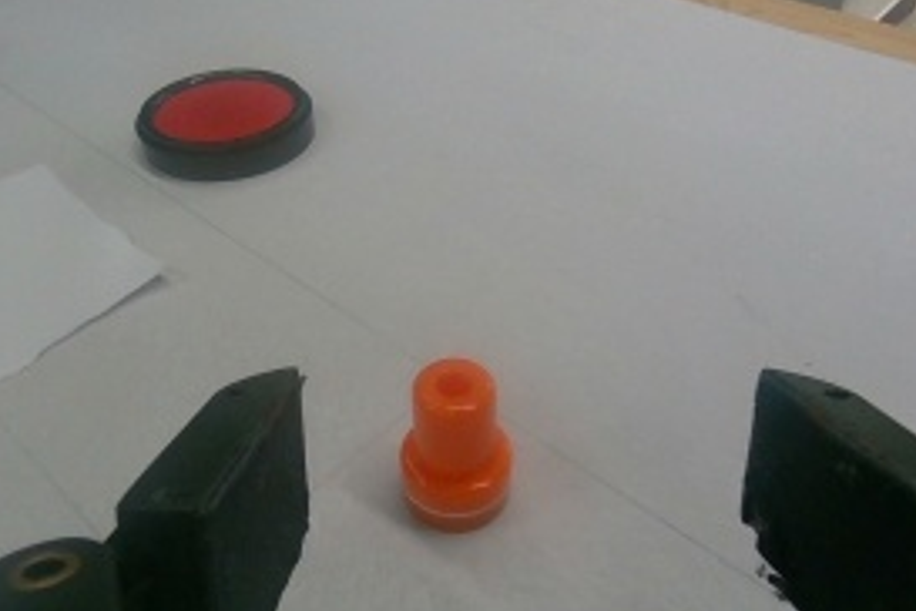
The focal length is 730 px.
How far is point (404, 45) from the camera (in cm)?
36.3
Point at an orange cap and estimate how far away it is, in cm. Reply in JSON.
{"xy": [454, 454], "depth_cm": 15.9}
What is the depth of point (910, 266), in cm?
23.7
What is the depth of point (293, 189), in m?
0.273
